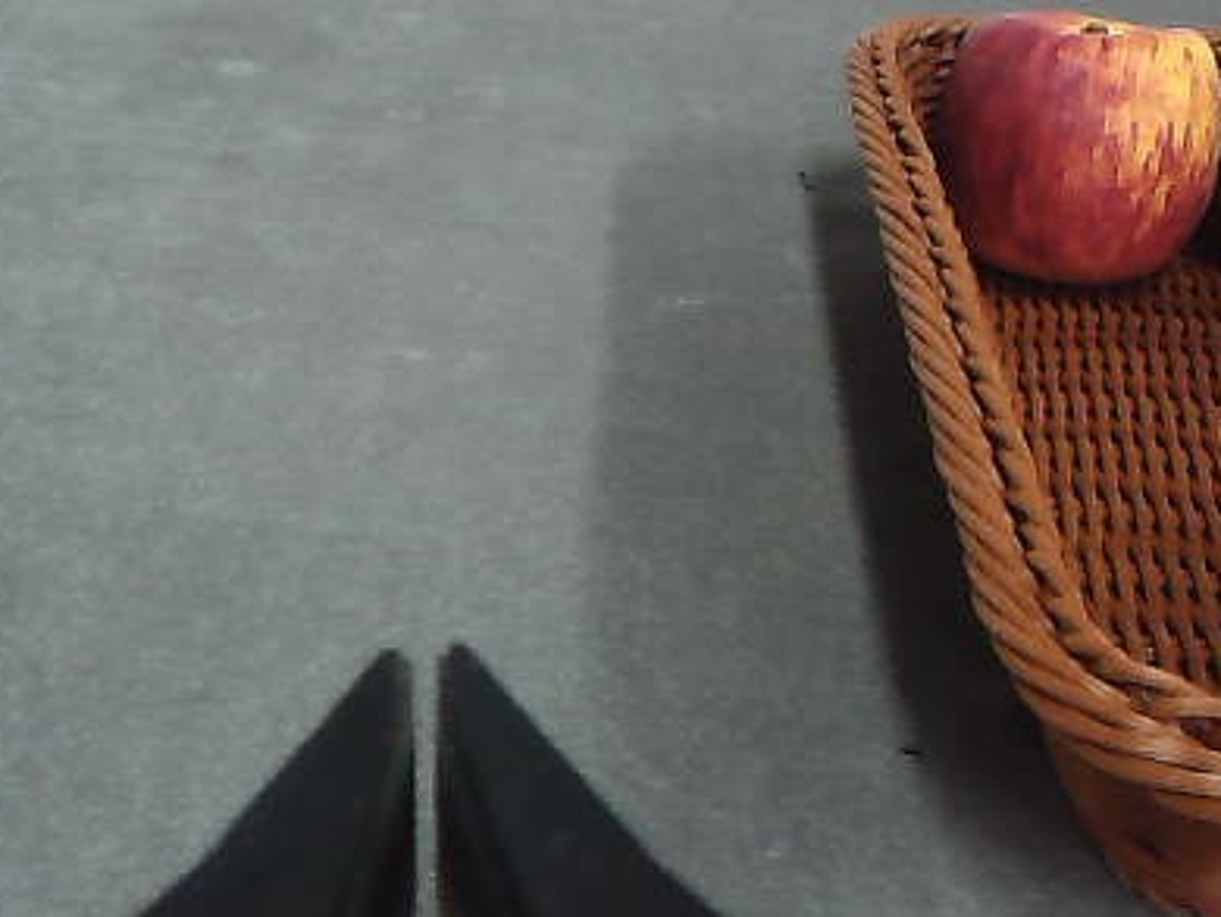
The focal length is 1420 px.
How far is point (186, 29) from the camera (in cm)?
58.4
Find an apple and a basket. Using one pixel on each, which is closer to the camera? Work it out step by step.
Apple: at (1075, 136), depth: about 35.6 cm
Basket: at (1166, 496), depth: about 31.6 cm
Comparison: 31.6 < 35.6
Closer: basket
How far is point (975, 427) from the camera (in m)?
0.259
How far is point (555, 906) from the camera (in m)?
0.081
